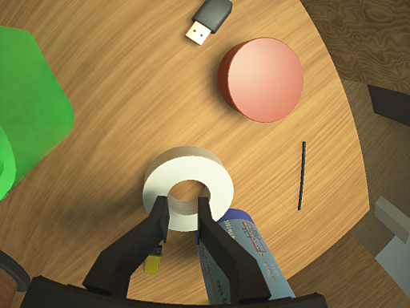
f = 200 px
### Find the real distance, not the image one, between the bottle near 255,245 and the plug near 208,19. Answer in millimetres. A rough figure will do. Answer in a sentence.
That's roughly 160 millimeters.

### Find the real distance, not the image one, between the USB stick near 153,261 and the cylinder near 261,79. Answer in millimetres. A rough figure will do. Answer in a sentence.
That's roughly 189 millimeters.

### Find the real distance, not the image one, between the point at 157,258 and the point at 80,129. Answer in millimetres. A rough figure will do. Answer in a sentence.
That's roughly 140 millimeters.

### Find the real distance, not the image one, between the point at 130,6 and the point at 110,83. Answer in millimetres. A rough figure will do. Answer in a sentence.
That's roughly 55 millimeters.

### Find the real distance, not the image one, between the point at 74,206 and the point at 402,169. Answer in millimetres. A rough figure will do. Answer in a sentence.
That's roughly 2925 millimeters.

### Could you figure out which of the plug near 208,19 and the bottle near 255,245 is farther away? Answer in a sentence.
The bottle, it's more distant.

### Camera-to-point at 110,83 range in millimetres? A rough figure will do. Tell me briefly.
Maybe 118 millimeters.

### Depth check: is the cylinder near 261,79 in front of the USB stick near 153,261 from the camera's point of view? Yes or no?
yes

